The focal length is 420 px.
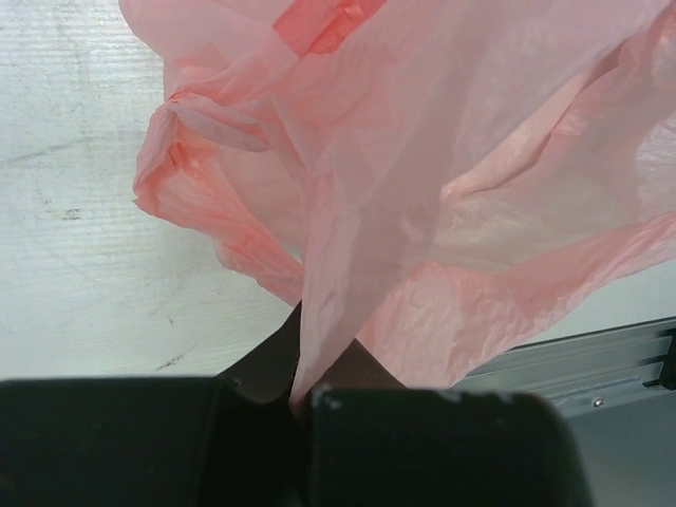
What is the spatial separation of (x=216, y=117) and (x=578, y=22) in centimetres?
20.0

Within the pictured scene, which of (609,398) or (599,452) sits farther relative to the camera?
(599,452)

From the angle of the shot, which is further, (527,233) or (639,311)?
(639,311)

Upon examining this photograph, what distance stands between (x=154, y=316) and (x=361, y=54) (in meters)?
0.187

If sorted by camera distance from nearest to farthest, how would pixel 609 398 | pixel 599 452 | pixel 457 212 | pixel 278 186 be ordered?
1. pixel 278 186
2. pixel 457 212
3. pixel 609 398
4. pixel 599 452

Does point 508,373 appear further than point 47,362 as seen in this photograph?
Yes

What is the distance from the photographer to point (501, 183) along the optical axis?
0.769ft

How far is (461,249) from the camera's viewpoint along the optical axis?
0.237m

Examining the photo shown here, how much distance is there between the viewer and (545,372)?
0.361 m

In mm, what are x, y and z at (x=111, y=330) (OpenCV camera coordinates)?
(-133, 43, 245)

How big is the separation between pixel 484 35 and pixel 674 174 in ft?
0.475

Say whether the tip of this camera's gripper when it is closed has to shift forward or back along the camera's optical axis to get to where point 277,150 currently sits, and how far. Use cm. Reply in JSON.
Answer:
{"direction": "forward", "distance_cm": 4.2}

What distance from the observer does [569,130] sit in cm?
24.1

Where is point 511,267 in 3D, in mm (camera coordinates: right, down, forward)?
(106, 6, 248)

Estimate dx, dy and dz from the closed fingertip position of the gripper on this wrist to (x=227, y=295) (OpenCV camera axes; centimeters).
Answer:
(-6.2, 0.6, 10.8)

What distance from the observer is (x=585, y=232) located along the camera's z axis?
242 millimetres

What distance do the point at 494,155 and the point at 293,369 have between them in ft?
0.639

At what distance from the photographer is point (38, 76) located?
0.636 ft

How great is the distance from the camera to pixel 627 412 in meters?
0.415

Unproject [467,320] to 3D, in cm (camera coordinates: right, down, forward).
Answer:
(7.9, 3.7, 24.8)

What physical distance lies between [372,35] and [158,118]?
4.22 inches

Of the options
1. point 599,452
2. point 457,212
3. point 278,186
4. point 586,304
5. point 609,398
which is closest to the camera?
point 278,186

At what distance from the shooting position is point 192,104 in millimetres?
190

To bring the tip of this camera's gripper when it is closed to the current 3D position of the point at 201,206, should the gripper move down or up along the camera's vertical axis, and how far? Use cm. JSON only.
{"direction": "up", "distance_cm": 4.3}

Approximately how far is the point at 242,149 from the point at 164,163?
0.038m

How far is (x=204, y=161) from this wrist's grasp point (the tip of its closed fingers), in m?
0.100

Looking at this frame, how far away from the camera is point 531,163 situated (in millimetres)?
238
